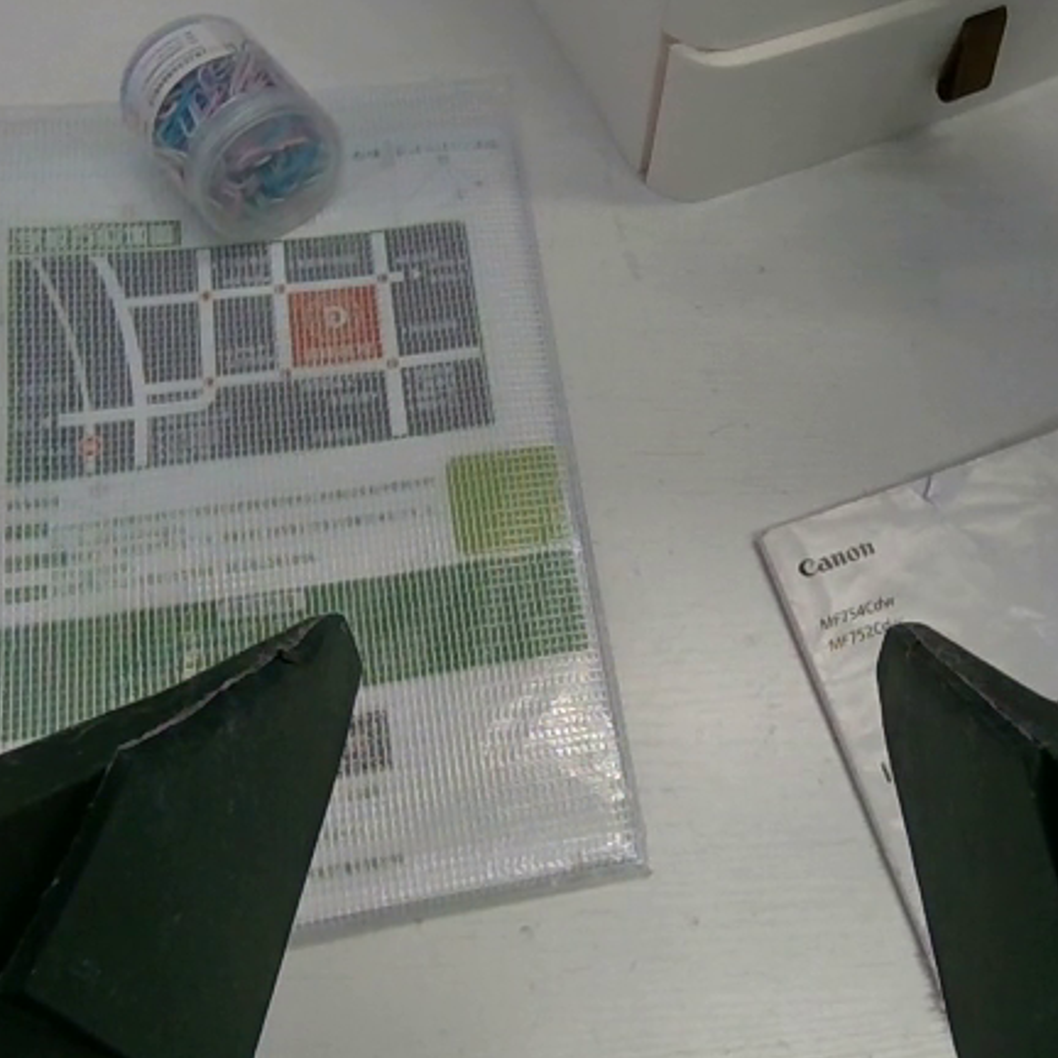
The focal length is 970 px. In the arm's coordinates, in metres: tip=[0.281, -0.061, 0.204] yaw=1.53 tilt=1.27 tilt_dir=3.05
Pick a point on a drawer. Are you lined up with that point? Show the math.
Drawer: pixel (755, 113)
Going straight down, the gripper lands at: (553, 789)
Gap right in the picture ≈ 0.063 m
Gap up in the picture ≈ 0.241 m
Picture right, in the arm's axes = (cos(yaw), sin(yaw)) = (cos(1.53), sin(1.53)) = (0.041, 0.999)
Picture up, in the arm's axes = (-sin(yaw), cos(yaw)) = (-0.999, 0.041)
Move = gap right × picture right + gap up × picture up = 0.063 × (0.041, 0.999) + 0.241 × (-0.999, 0.041) = (-0.238, 0.073) m
New position = tip + move = (0.281, -0.061) + (-0.238, 0.073) = (0.043, 0.012) m
Distance to move = √((-0.238)² + 0.073²) = 0.249 m
Lined up (within 0.02 m)? 0.249 ≥ 0.02, so no
